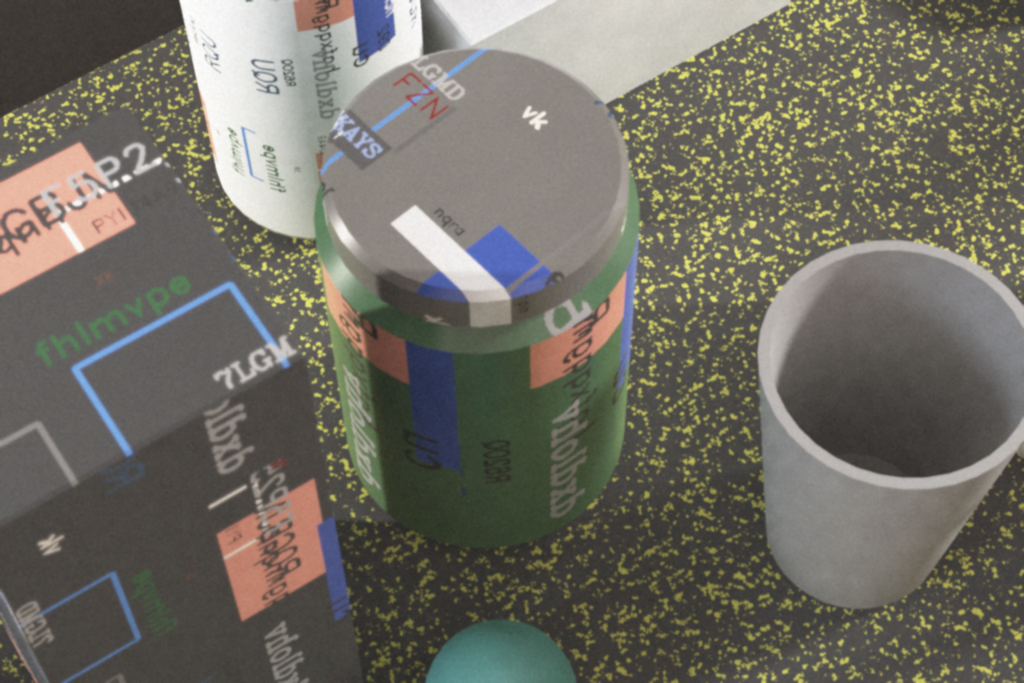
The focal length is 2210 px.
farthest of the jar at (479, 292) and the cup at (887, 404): cup
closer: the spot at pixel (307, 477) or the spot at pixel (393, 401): spot at pixel (307, 477)
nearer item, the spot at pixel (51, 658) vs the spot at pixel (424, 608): spot at pixel (51, 658)
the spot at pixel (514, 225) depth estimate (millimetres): 513
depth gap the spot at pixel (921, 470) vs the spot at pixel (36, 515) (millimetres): 206
